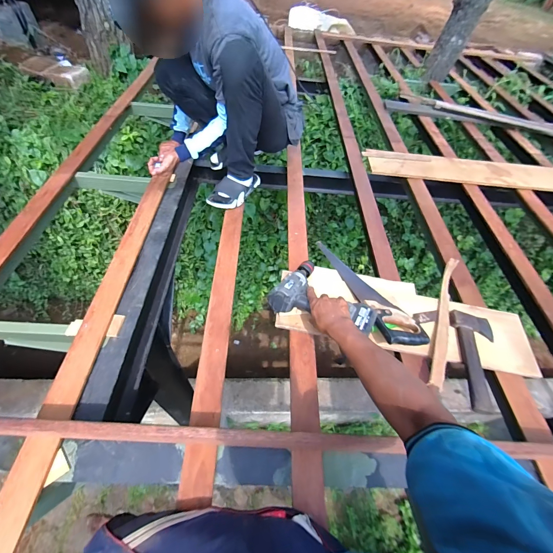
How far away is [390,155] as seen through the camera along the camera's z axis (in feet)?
4.314

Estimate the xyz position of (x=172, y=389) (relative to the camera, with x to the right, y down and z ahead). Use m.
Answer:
(-0.430, 0.467, 1.149)

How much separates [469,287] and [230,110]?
2.966 ft

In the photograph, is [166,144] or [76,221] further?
[76,221]

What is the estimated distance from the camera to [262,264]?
247.6cm

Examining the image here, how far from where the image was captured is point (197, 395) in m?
0.622

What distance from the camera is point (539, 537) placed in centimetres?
17.9

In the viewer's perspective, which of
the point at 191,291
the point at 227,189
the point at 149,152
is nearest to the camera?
the point at 227,189

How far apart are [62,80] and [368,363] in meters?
2.825

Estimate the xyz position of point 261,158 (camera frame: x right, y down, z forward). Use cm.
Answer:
(-10.3, -82.5, 194.8)

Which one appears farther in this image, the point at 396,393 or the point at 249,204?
the point at 249,204

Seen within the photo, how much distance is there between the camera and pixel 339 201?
6.489 feet

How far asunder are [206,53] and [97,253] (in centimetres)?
213.2

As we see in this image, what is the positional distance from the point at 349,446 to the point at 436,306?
1.582 ft

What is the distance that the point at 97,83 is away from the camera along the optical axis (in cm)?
205.8

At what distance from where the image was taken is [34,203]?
931mm

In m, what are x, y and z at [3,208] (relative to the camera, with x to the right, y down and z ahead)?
(-1.997, -0.499, 2.025)

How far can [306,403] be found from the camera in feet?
2.091

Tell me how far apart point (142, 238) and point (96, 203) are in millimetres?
1427

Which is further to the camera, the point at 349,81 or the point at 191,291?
the point at 191,291

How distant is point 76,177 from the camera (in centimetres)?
110.9

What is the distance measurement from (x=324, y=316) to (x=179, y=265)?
2155 millimetres

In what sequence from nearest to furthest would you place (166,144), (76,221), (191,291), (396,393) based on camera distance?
(396,393)
(166,144)
(76,221)
(191,291)
